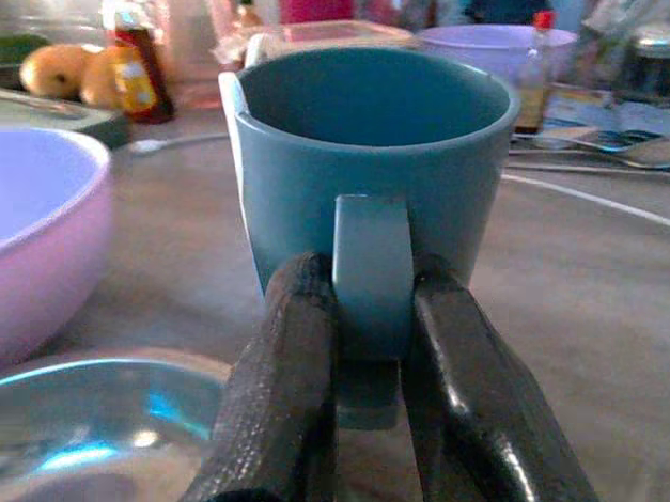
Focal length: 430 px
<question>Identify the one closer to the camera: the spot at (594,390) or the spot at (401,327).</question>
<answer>The spot at (401,327).</answer>
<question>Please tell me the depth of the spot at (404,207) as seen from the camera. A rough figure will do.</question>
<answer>9 cm.</answer>
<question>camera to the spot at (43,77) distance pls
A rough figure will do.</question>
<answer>43 cm.</answer>
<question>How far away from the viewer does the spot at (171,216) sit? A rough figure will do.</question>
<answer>26 cm.</answer>
